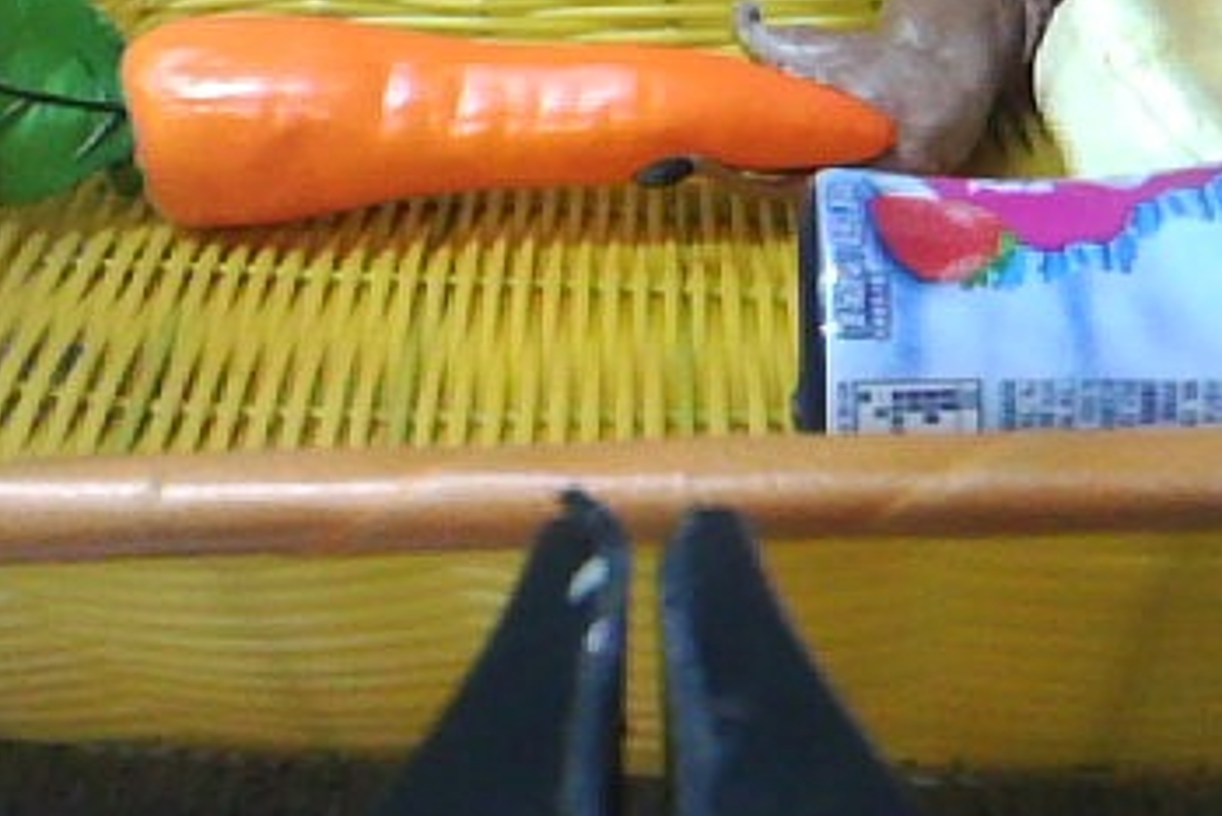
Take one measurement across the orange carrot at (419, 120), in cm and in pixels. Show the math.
Real size ≈ 14.0 cm
Edges: (131, 120), (891, 120)
Apparent size = 891 − 131 = 760 px
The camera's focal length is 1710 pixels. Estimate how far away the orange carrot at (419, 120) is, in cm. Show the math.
Distance = focal length × real size ÷ apparent size = 1710 × 14.0 ÷ 760 = 31.5 cm
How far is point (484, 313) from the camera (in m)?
0.299
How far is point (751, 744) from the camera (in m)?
0.083
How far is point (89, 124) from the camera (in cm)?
32.5
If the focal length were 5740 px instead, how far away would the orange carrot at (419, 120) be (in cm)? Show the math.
Distance = focal length × real size ÷ apparent size = 5740 × 14.0 ÷ 760 = 105.7 cm
